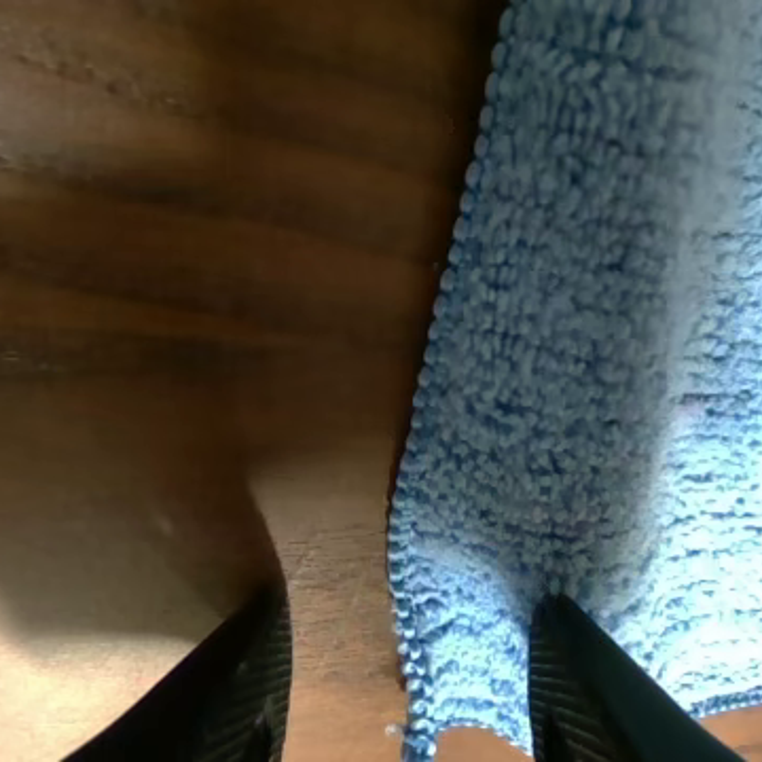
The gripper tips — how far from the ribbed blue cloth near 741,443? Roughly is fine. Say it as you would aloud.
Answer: Six centimetres.
